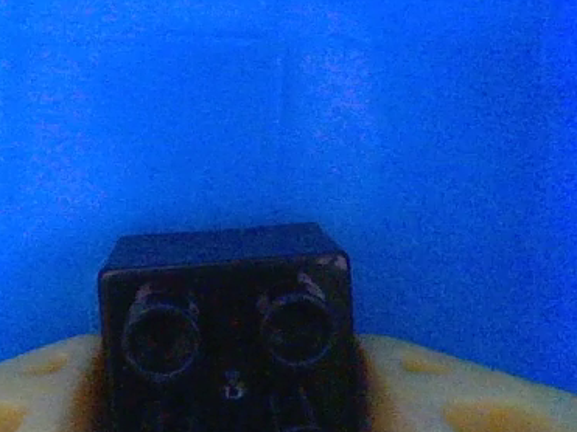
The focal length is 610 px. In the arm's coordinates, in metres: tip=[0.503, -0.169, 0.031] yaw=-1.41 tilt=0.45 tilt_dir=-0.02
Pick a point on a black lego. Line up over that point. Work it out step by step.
Black lego: at (227, 361)
Where the gripper would land: (231, 368)
Offset right in the image ~ -0.002 m
Offset up in the image ~ 0.006 m
Image right, in the arm's axes = (cos(yaw), sin(yaw)) = (cos(-1.41), sin(-1.41)) = (0.160, -0.987)
Image up, in the arm's axes = (-sin(yaw), cos(yaw)) = (0.987, 0.160)
Move = offset right * image right + offset up * image up = -0.002 * (0.160, -0.987) + 0.006 * (0.987, 0.160) = (0.006, 0.003) m
Target = tip + move = (0.503, -0.169) + (0.006, 0.003) = (0.509, -0.166) m
Distance to move = sqrt(0.006**2 + 0.003**2) = 0.007 m
Lined up before the move (within 0.02 m)? 0.007 < 0.02, so yes
